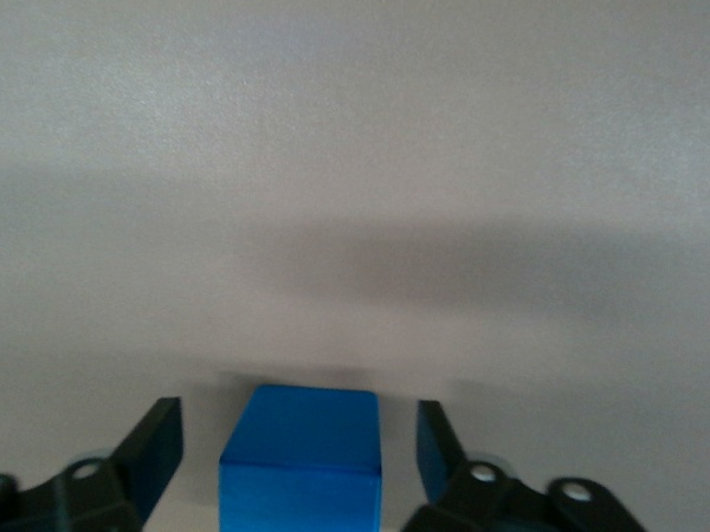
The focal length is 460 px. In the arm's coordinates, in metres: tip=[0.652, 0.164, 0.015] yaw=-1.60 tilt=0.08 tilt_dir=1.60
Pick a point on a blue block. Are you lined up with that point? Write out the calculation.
Blue block: pixel (298, 454)
Spot straight below the gripper: (304, 416)
Gap right in the picture ≈ 0.001 m
Gap up in the picture ≈ -0.003 m
Picture right, in the arm's axes = (cos(yaw), sin(yaw)) = (cos(-1.60), sin(-1.60)) = (-0.029, -1.000)
Picture up, in the arm's axes = (-sin(yaw), cos(yaw)) = (1.000, -0.029)
Move = gap right * picture right + gap up * picture up = 0.001 * (-0.029, -1.000) + (-0.003) * (1.000, -0.029) = (-0.003, -0.001) m
New position = tip + move = (0.652, 0.164) + (-0.003, -0.001) = (0.649, 0.163) m
Length of the move = sqrt((-0.003)^2 + (-0.001)^2) = 0.003 m
Lined up (within 0.02 m)? 0.003 < 0.02, so yes
